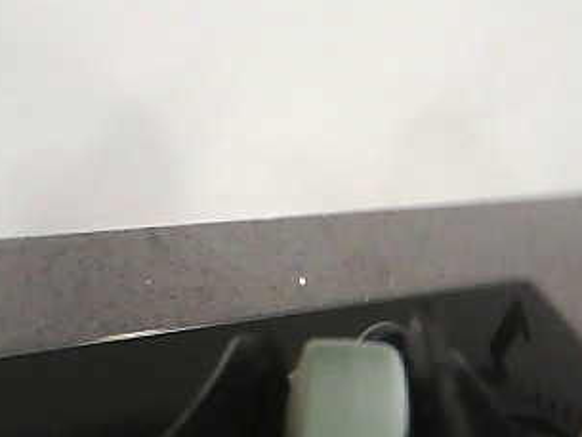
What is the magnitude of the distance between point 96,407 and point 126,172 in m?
0.168

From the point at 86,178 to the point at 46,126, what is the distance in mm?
54

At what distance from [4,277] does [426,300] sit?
30.6 centimetres

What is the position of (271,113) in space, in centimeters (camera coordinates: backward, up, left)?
(-65.2, 7.3, 1.3)

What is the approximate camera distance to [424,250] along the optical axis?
76.8 cm

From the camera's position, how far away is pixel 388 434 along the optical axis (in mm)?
102

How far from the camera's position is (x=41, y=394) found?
0.528 m

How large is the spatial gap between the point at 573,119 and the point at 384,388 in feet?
2.495

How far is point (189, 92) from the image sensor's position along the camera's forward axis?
1.989 ft

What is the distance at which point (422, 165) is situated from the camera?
771 millimetres

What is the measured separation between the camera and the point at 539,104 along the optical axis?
0.783 meters

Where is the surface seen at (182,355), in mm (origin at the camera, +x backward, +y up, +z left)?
(-585, -85, 67)

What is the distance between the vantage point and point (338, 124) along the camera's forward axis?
0.692 m

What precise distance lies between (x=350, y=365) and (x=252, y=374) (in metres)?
0.013

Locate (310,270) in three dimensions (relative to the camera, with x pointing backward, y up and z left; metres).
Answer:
(-0.699, -0.038, -0.014)

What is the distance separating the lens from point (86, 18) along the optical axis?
535mm

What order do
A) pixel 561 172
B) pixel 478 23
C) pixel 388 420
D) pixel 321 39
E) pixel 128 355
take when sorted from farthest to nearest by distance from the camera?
1. pixel 561 172
2. pixel 478 23
3. pixel 321 39
4. pixel 128 355
5. pixel 388 420

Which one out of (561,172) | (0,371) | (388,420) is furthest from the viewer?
(561,172)

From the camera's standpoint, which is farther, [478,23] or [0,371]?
[478,23]

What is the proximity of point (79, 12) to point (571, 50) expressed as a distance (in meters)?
0.412

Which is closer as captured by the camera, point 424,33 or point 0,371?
point 0,371

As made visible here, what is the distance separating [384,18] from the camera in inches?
24.91

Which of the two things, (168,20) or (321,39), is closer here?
(168,20)
